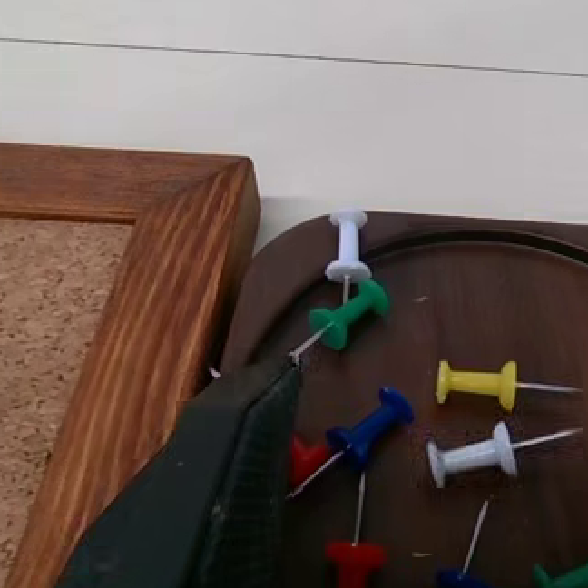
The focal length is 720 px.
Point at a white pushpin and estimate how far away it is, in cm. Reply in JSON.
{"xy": [345, 269], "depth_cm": 13.5}
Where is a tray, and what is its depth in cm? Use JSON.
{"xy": [563, 300], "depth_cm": 14.1}
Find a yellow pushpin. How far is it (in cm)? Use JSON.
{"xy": [503, 385], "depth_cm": 12.7}
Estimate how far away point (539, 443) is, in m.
0.123
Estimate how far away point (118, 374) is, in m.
0.117
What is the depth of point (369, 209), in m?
0.163
